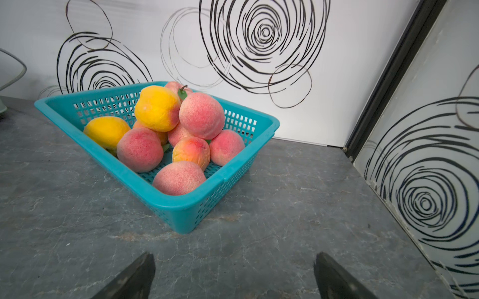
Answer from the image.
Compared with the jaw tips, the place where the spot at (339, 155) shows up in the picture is higher.
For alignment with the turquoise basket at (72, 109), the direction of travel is left.
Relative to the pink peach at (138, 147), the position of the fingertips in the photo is lower.
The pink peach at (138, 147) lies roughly 9 in from the fingertips.
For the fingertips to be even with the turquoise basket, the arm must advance 10 in.
